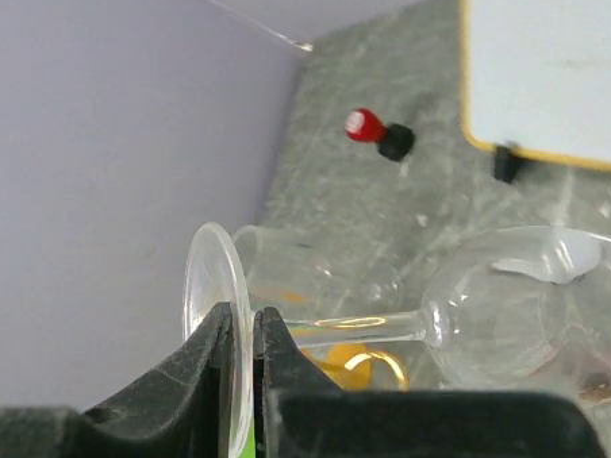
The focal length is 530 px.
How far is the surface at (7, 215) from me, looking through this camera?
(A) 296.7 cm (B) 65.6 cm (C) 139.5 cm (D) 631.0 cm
(B) 65.6 cm
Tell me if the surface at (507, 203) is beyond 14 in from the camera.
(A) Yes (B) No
(A) Yes
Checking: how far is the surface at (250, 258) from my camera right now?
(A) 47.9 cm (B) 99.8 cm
(A) 47.9 cm
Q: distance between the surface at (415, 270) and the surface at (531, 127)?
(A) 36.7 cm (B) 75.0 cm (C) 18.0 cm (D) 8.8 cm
(C) 18.0 cm
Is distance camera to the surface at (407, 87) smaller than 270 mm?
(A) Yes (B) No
(B) No
